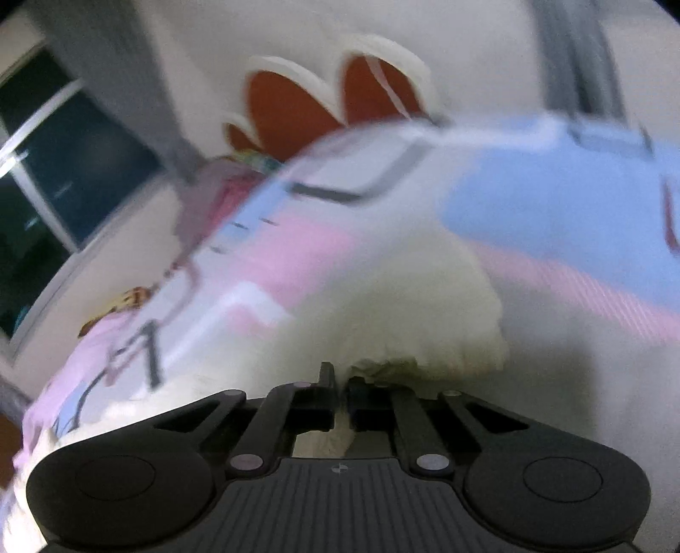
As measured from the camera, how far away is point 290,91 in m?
0.967

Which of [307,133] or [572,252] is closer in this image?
[572,252]

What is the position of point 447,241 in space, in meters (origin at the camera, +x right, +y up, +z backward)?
(0.082, 0.042, -0.234)

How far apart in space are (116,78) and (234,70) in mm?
753

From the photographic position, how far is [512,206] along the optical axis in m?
0.227

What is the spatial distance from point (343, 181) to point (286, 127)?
94.8 centimetres

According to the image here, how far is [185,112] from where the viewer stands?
4.849 feet

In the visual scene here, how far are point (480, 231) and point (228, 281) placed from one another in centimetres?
29.5

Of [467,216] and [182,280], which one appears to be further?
[182,280]

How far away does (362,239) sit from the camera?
0.971 ft

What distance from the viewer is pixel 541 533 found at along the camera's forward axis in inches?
1.32

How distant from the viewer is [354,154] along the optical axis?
47.2 centimetres

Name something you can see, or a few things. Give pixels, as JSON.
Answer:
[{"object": "white garment", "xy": [382, 323]}]

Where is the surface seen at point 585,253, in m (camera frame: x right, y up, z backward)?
(0.161, 0.028, -0.164)

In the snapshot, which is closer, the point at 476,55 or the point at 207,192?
the point at 476,55

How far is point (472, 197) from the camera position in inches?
10.25

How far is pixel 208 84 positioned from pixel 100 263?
48.12 inches

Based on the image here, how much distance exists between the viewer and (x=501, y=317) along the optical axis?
0.158 m
